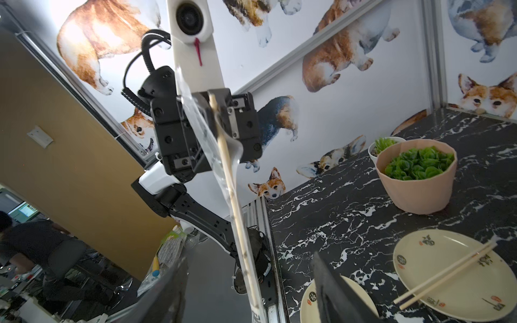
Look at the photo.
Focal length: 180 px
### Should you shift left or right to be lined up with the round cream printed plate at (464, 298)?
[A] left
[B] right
B

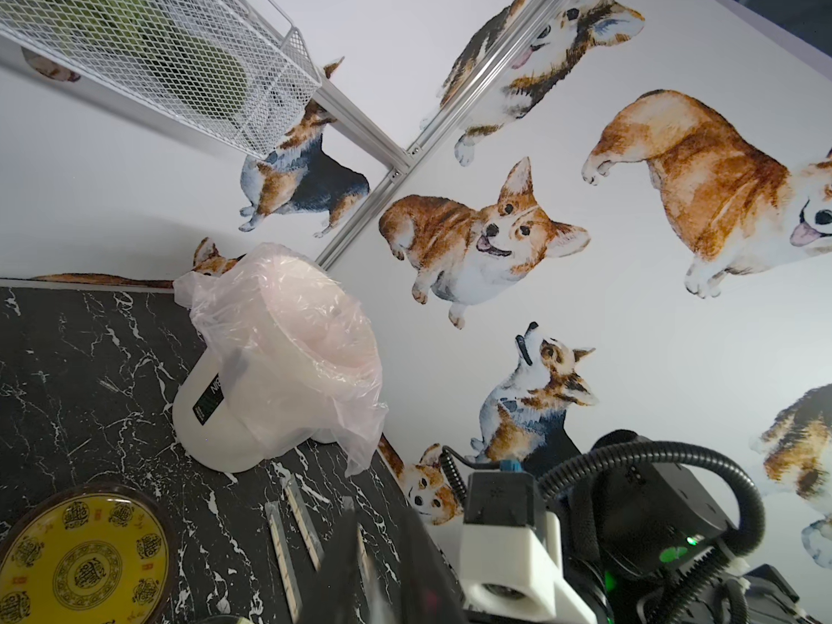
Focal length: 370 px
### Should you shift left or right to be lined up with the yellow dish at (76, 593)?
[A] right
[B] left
B

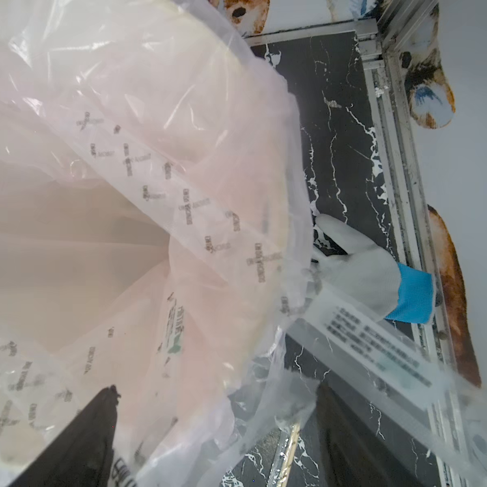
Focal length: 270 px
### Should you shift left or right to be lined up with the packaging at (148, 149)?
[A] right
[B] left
B

